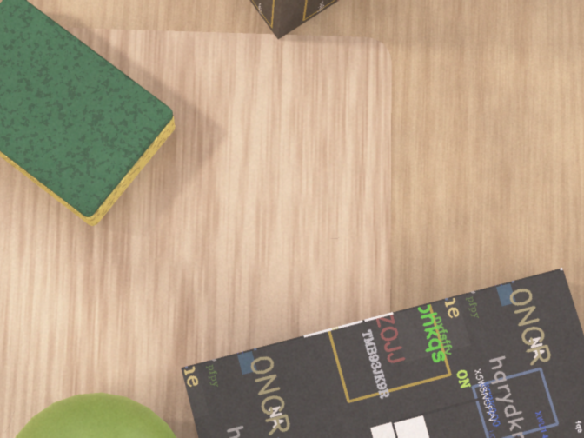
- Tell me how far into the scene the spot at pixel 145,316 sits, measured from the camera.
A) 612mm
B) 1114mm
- A
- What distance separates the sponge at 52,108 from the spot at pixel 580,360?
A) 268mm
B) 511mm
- A
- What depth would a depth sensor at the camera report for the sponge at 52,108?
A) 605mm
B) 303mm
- A
